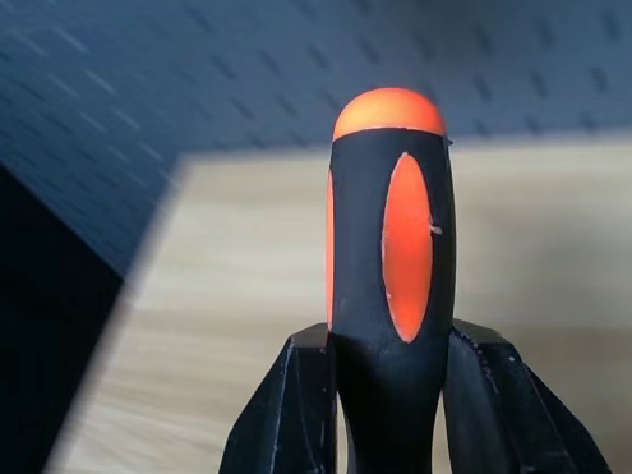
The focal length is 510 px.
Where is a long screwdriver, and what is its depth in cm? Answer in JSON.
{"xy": [391, 243], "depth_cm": 8.9}
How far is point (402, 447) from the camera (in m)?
0.093
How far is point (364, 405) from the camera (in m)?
0.094
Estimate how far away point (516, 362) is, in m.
0.083
